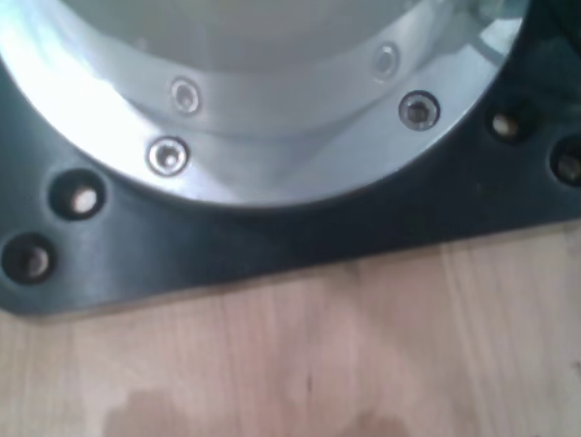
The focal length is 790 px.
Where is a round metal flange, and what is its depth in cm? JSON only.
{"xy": [262, 148], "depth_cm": 13.9}
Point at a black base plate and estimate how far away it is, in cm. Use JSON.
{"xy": [146, 245], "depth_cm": 17.7}
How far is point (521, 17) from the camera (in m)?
0.15
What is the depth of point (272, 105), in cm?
11.7
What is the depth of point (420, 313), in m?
0.18
